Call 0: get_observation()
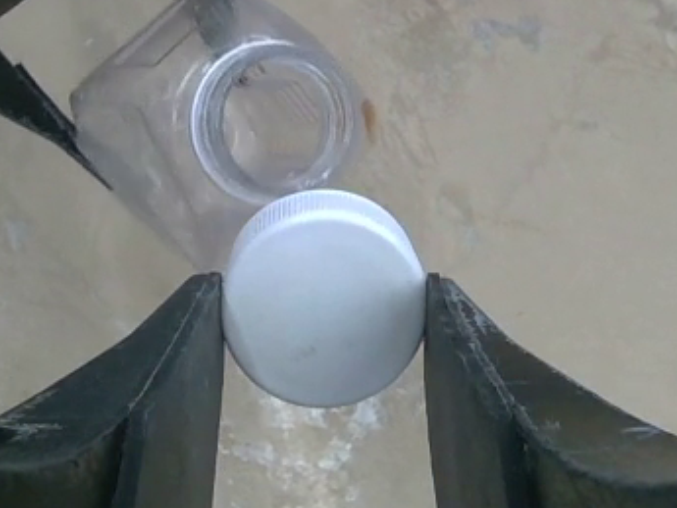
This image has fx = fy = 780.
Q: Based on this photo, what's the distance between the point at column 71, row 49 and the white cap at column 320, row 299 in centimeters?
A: 42.0 cm
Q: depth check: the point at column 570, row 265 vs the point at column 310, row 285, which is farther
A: The point at column 570, row 265, I'd say.
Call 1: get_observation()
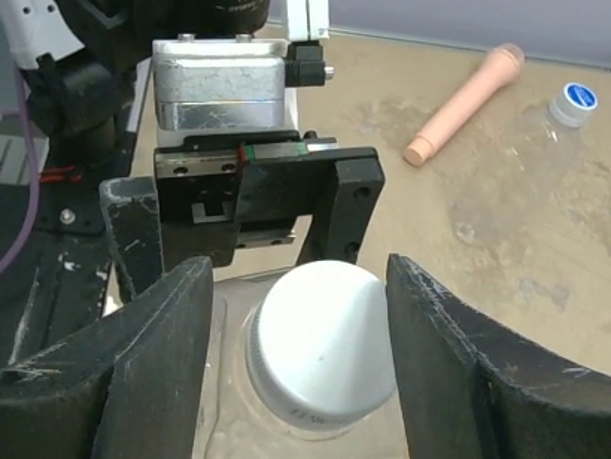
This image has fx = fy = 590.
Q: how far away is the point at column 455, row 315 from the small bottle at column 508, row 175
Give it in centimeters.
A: ~62.9 cm
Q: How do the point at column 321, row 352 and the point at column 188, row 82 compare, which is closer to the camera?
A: The point at column 321, row 352, I think.
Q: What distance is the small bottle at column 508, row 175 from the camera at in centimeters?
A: Depth: 68.9 cm.
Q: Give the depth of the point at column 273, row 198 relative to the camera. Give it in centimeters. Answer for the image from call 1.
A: 26.6 cm from the camera.
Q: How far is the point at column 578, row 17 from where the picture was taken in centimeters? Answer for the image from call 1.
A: It's 80.6 cm away.
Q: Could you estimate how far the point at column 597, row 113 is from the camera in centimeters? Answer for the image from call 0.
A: Close to 56.6 cm.
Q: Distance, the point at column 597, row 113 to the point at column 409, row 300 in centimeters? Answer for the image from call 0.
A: That's roughly 47.5 cm.
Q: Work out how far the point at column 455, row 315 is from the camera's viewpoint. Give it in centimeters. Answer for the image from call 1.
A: The point at column 455, row 315 sits about 10.3 cm away.
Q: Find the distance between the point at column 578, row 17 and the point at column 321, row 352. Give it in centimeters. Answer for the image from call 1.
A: That's roughly 83.5 cm.
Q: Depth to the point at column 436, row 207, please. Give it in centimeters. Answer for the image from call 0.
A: That's 52.1 cm.
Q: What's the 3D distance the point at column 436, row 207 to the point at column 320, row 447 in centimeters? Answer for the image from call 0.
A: Looks like 17.4 cm.
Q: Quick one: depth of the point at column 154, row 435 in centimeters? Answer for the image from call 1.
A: Roughly 9.4 cm.
